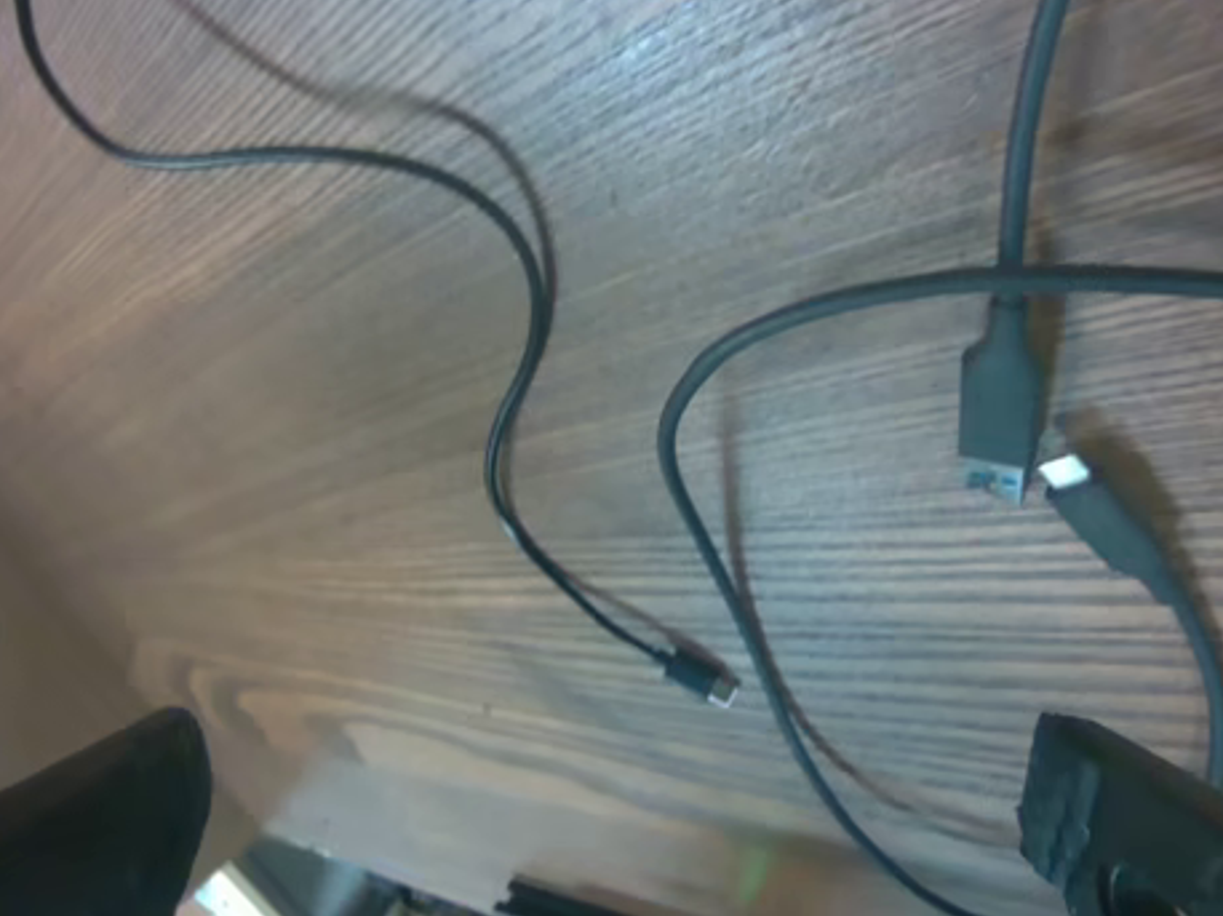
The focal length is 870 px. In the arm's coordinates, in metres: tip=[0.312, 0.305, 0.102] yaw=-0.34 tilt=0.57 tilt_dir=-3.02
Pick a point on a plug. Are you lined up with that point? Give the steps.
Plug: pixel (1002, 401)
Spot straight below the gripper: (918, 311)
Gap right in the image ≈ 0.020 m
Gap up in the image ≈ -0.012 m
Image right, in the arm's axes = (cos(yaw), sin(yaw)) = (cos(-0.34), sin(-0.34)) = (0.943, -0.333)
Image up, in the arm's axes = (-sin(yaw), cos(yaw)) = (0.333, 0.943)
Move = gap right · image right + gap up · image up = 0.020 · (0.943, -0.333) + (-0.012) · (0.333, 0.943) = (0.015, -0.018) m
Goal = tip + move = (0.312, 0.305) + (0.015, -0.018) = (0.327, 0.287) m
Length of the move = √(0.015² + (-0.018)²) = 0.023 m
Lined up (within 0.02 m)? 0.023 ≥ 0.02, so no
